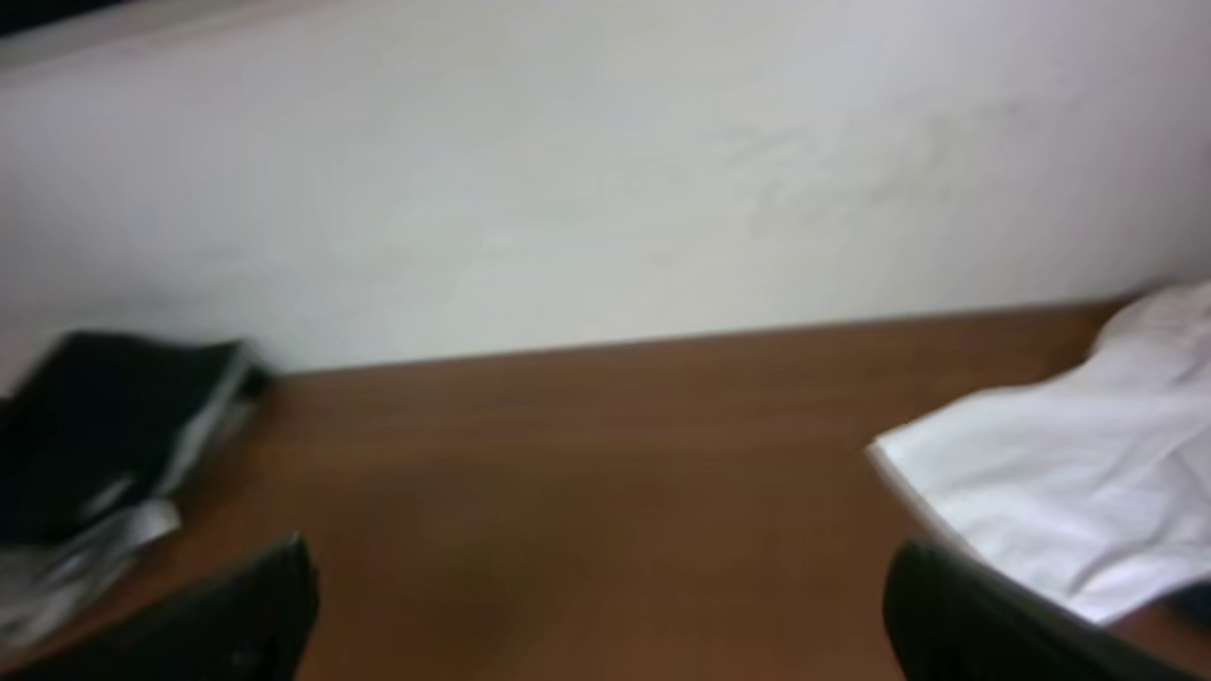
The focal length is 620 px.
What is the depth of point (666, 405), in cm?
55.7
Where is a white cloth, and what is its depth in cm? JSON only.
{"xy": [1053, 471], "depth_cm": 41.9}
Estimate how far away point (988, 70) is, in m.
0.435
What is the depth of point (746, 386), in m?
0.552
